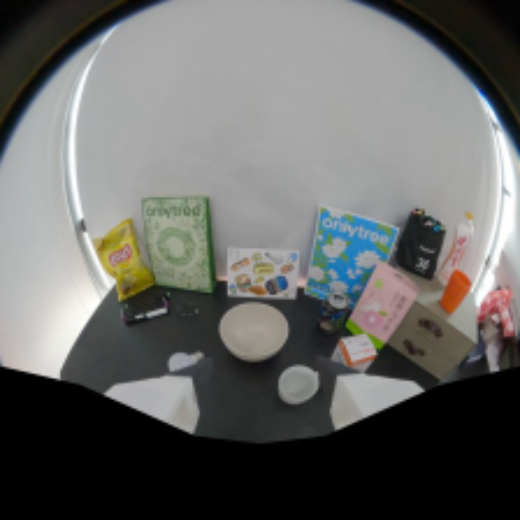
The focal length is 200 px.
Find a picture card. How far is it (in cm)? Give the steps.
Pixel: (263, 272)
Edge pixels: (228, 273), (295, 273)
Apparent size = 295 - 228 = 67 px
Actual size ≈ 19.8 cm
Distance = focal length × actual size / apparent size = 200 × 19.8 / 67 = 59.1 cm
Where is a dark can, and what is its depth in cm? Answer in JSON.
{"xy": [337, 312], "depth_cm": 44.1}
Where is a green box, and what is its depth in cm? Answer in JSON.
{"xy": [177, 242], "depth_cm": 53.5}
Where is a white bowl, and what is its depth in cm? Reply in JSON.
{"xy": [254, 330], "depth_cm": 48.4}
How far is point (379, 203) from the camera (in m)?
0.469
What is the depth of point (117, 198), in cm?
48.9
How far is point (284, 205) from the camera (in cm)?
49.8
